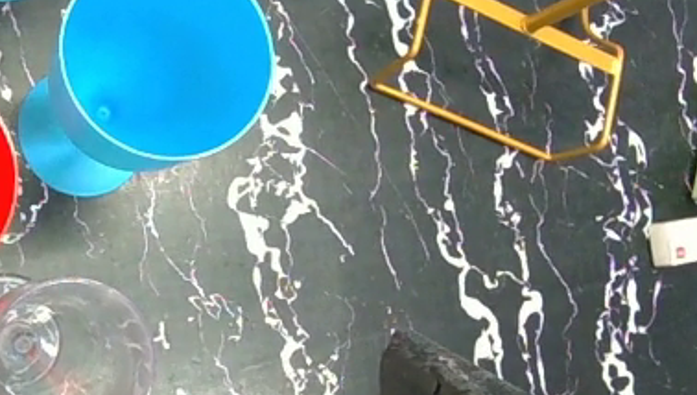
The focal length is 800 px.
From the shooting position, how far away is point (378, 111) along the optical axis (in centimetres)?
53.9

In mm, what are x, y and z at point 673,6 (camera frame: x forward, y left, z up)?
(678, -237, 142)

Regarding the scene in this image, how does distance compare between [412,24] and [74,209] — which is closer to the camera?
[74,209]

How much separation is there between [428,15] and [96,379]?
1.064 feet

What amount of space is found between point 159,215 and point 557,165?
293 mm

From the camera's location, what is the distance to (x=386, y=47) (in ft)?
1.797

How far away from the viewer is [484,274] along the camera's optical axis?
564 mm

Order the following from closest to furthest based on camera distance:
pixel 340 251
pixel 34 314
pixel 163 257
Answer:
pixel 34 314, pixel 163 257, pixel 340 251

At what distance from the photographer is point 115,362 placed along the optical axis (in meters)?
0.427

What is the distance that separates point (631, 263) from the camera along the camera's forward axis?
24.75 inches

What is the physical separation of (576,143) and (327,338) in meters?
0.239

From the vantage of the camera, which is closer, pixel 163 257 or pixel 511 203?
pixel 163 257

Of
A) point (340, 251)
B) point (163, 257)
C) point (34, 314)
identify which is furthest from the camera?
point (340, 251)

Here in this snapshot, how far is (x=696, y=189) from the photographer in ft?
2.160

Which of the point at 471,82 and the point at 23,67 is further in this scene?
the point at 471,82

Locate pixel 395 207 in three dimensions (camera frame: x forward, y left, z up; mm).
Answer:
(536, -28, -7)

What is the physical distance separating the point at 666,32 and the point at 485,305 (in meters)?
0.264

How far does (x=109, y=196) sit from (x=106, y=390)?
110 mm

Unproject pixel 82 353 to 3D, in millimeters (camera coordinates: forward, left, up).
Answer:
(420, 146, -86)

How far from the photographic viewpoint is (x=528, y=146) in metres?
0.591

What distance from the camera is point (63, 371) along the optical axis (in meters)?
0.414

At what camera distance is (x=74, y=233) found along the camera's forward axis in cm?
43.1

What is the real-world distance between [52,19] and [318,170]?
186 mm
